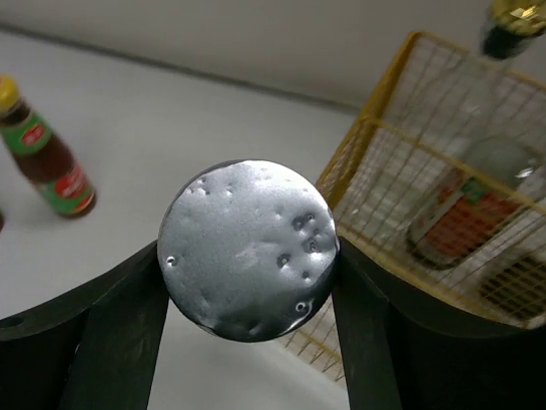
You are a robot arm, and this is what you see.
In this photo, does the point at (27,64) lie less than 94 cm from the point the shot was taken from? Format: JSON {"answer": true}
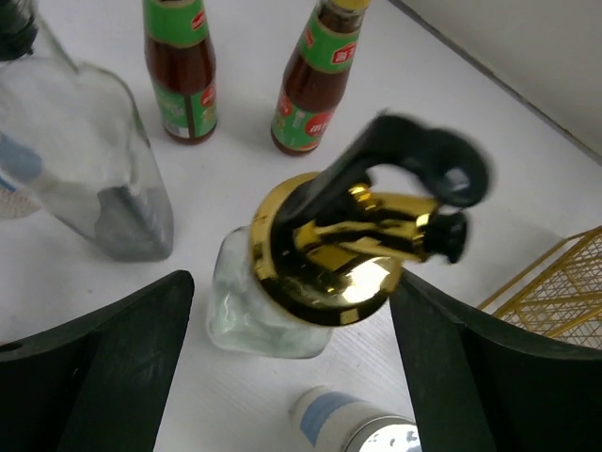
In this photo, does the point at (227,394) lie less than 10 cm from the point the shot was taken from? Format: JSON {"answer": false}
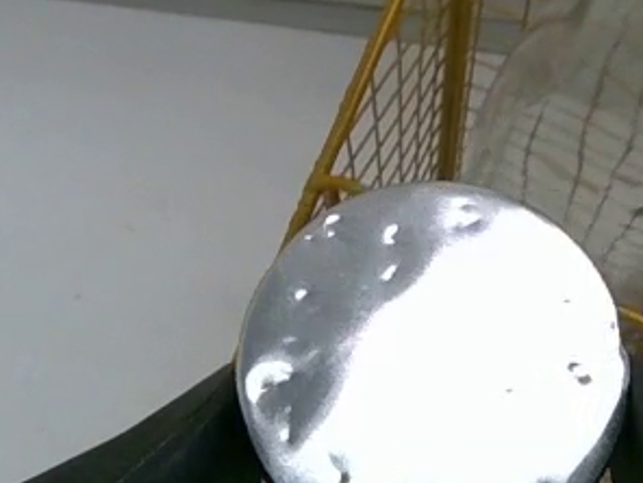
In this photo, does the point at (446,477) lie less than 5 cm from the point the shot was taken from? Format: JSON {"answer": false}
